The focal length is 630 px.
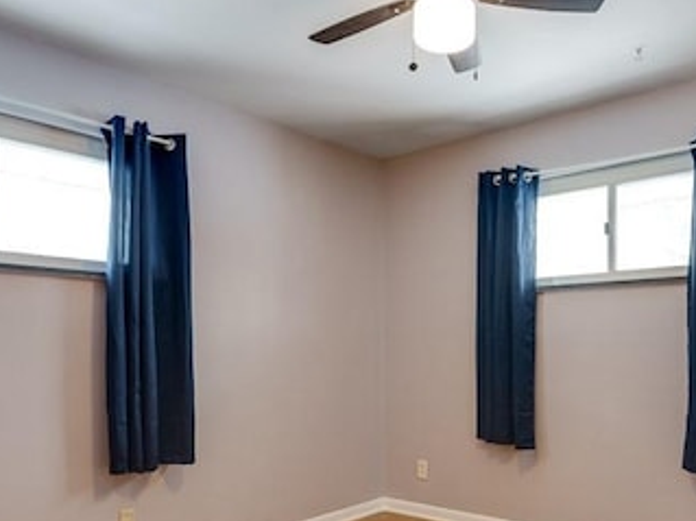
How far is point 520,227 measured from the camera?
11.8 ft

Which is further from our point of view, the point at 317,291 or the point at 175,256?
the point at 317,291

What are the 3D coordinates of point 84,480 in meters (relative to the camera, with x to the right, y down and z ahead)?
(-1.18, 1.01, 2.94)

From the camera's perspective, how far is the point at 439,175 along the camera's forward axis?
167 inches

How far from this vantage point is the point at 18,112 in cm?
295

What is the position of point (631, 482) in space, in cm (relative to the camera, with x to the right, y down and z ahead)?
(151, 118, 309)

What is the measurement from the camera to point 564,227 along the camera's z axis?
142 inches

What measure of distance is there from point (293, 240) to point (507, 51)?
1.69m

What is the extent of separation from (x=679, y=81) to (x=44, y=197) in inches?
120

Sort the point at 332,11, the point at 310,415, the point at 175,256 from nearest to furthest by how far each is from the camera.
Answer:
1. the point at 332,11
2. the point at 175,256
3. the point at 310,415

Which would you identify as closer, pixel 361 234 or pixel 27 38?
pixel 27 38

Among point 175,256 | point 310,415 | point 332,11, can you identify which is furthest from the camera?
point 310,415

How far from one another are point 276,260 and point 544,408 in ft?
5.93

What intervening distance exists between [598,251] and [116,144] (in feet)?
8.19

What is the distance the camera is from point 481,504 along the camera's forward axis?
3.72m

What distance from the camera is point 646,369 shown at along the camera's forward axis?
311 centimetres

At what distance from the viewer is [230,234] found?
366cm

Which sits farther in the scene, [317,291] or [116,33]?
[317,291]

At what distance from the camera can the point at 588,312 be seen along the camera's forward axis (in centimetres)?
338

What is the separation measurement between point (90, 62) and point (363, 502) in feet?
9.73

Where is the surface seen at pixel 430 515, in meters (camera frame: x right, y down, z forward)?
(0.55, 1.69, 3.97)

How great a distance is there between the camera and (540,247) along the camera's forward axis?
3.66m

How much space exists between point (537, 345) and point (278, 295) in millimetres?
1565
